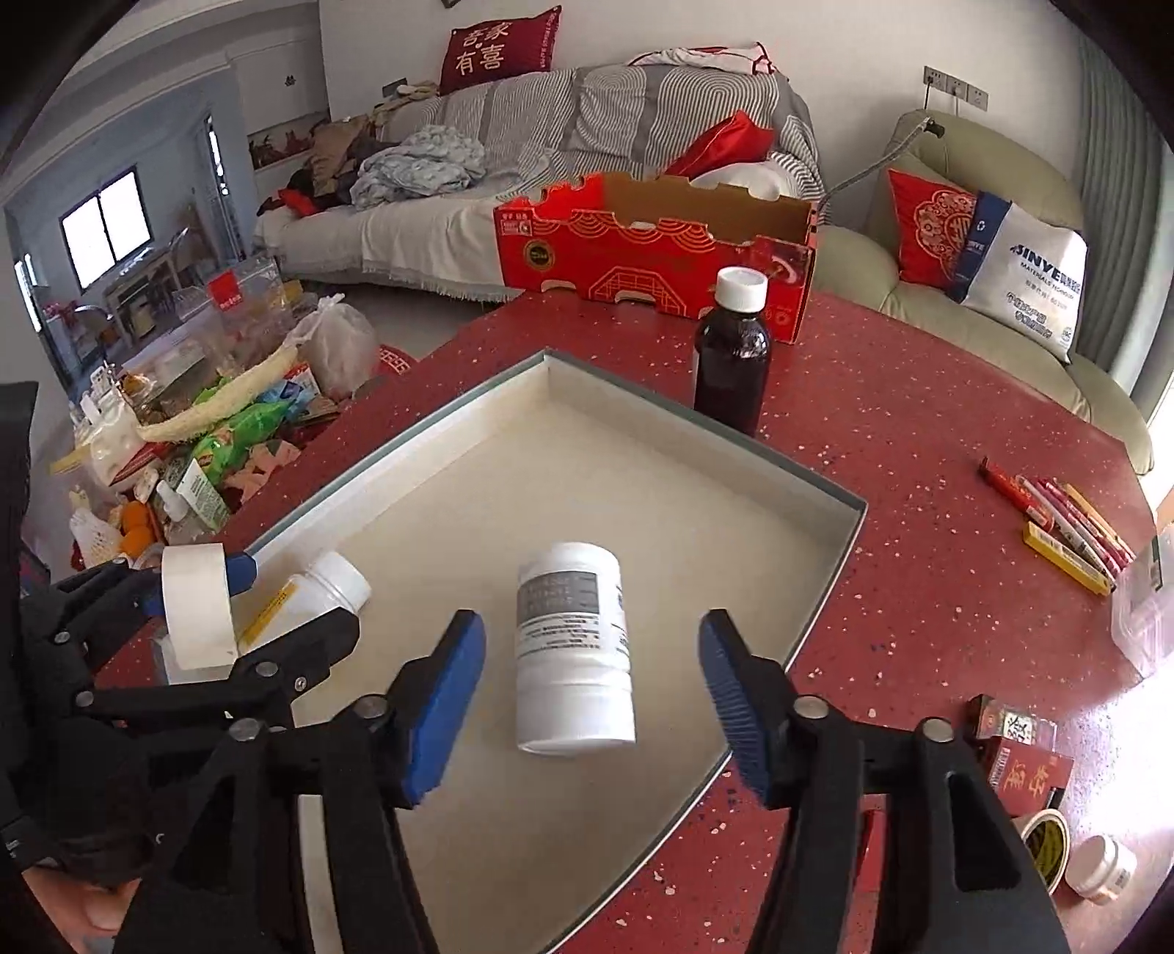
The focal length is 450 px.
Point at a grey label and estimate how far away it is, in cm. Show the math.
Pixel: (569, 591)
Endpoints: (517, 601), (597, 590)
Size in pixels = √((597 - 517)² + (601 - 590)²) = 81 px
Actual size ≈ 2.7 cm
Depth = focal length · actual size / size in pixels = 450 · 2.7 / 81 = 15.0 cm
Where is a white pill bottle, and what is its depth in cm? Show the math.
Pixel: (572, 627)
Endpoints: (516, 649), (628, 648)
Size in pixels = √((628 - 516)² + (649 - 648)²) = 112 px
Actual size ≈ 3.6 cm
Depth = focal length · actual size / size in pixels = 450 · 3.6 / 112 = 14.5 cm
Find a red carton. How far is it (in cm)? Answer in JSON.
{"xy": [613, 236], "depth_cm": 33.2}
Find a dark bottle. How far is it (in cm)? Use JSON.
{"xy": [731, 346], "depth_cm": 20.5}
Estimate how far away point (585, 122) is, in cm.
122.4
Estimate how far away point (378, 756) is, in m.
0.062
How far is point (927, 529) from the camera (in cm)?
20.9
